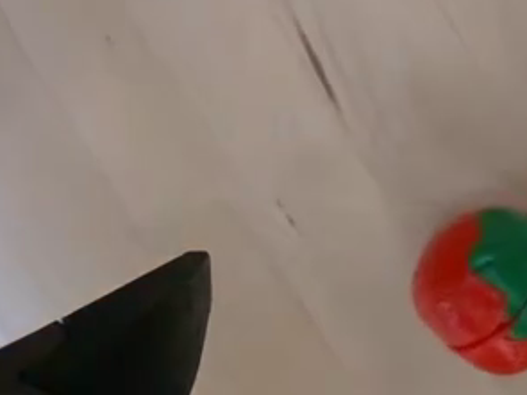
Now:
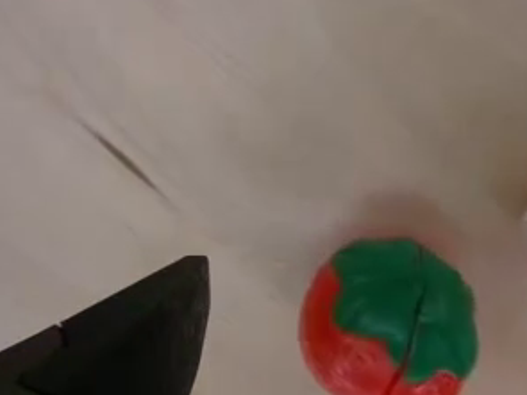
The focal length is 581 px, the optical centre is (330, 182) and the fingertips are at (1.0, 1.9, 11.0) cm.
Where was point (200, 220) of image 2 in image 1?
[365, 147]
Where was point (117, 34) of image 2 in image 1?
out of view
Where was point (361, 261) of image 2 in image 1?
[502, 224]
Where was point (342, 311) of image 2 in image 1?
[474, 258]
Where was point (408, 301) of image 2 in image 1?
out of view
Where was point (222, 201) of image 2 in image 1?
[390, 137]
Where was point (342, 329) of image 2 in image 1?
[468, 272]
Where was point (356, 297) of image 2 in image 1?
[489, 251]
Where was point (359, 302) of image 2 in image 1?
[491, 257]
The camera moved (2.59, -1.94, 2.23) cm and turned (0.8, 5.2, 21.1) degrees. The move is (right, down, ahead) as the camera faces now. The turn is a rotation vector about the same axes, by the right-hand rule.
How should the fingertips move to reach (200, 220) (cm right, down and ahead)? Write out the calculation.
In image 1: (365, 147)
Lens distortion: small
With the camera's turn undone = (365, 147) rotated by (-0.8, -5.2, -21.1) degrees = (300, 154)
Shift in x = 300 - 200 = 100 px
Pixels from centre = 300 - 330 = -30 px
Depth = (focal length * move right - pixels from centre * move ahead) / shift = (581 * 2.59 - (-30) * 2.23) / 100 = (1504.79 - (-66.9)) / 100 = 1571.69 / 100 = 15.7 cm
Right of the camera = (x - centre x) * depth / focal length = (200 - 330) * 15.7 / 581 = -3.5 cm
Down from the camera = (y - centre y) * depth / focal length = (220 - 182) * 15.7 / 581 = 1.0 cm
From the fingertips = (right, down, depth) - fingertips = (-3.5, 1.0, 15.7) - (1.0, 1.9, 11.0) = (-4.5, -0.9, 4.7) cm
Between the fingers? no
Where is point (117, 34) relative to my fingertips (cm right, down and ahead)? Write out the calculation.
In image 1: out of view, so can't triangulate
Depth by eye ≈ 14.9 cm
Right of the camera = (x - centre x) * depth / focal length = (117 - 330) * 14.9 / 581 = -5.5 cm
Down from the camera = (y - centre y) * depth / focal length = (34 - 182) * 14.9 / 581 = -3.8 cm
From the fingertips = (right, down, depth) - fingertips = (-5.5, -3.8, 14.9) - (1.0, 1.9, 11.0) = (-6.5, -5.7, 3.9) cm
Between the fingers? no
